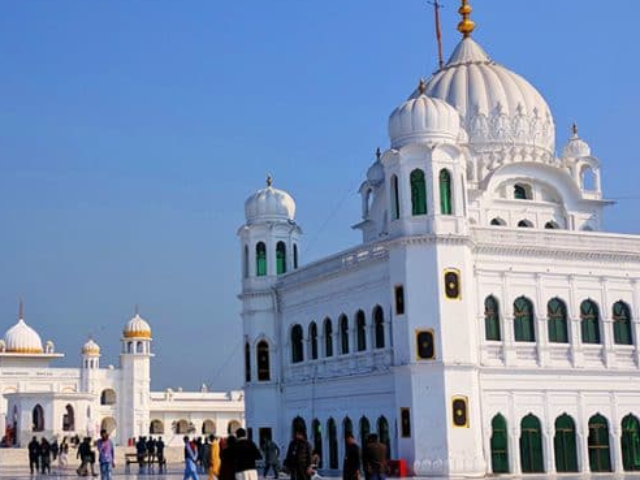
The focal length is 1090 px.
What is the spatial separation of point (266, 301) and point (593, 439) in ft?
43.1

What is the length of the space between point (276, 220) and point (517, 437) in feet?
44.1

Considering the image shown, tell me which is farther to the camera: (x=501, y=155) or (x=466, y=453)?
(x=501, y=155)

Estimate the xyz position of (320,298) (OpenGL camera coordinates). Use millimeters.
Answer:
(6, -2032, -37914)

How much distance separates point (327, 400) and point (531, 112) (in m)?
12.7

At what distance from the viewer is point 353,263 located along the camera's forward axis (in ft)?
117

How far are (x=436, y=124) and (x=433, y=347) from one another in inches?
273

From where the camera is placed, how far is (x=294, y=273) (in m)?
39.7

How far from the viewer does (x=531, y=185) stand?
39.3 meters

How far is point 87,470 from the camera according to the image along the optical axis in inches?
1333

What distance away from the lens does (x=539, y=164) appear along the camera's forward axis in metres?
38.9

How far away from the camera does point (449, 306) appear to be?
32.0 m

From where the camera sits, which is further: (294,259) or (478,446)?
(294,259)

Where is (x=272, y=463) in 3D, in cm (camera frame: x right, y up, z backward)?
(-140, -656, -3191)

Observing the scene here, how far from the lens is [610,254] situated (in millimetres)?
35242

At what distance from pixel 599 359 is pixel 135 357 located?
45.5 metres

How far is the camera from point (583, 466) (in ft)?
110

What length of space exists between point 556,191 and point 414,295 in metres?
10.2

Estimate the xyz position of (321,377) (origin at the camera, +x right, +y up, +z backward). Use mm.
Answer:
(49, -4710, -37330)

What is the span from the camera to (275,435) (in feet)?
132

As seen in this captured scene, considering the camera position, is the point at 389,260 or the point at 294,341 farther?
the point at 294,341
